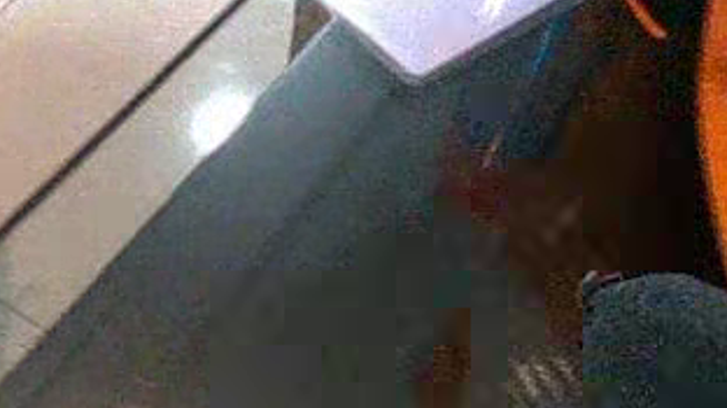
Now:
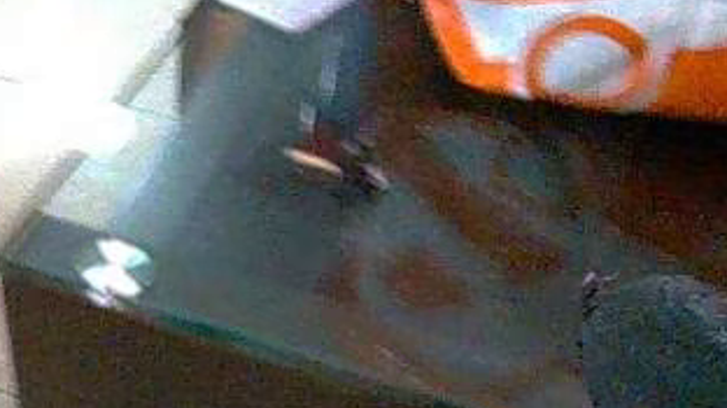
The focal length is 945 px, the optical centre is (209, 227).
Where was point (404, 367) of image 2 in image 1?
out of view
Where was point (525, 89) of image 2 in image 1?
out of view
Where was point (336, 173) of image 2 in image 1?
out of view
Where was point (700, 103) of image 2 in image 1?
out of view
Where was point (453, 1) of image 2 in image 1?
out of view
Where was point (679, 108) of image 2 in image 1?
out of view
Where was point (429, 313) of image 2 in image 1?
out of view
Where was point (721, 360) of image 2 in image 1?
on the gripper
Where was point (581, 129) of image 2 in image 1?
out of view
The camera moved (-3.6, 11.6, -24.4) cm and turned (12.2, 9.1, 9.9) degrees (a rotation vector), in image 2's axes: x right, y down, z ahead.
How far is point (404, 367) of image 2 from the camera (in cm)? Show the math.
In image 1: out of view, so can't triangulate
Depth ≈ 35.1 cm
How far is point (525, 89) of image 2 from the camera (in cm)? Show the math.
In image 1: out of view, so can't triangulate
Depth ≈ 46.3 cm
